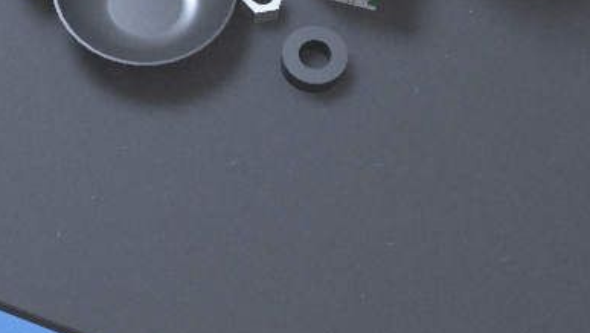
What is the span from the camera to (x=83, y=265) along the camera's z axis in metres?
1.067

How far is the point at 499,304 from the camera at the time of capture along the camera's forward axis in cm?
110.1

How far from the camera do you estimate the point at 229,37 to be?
118.1cm

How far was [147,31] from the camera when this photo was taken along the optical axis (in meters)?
1.168

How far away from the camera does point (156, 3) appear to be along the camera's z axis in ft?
3.878
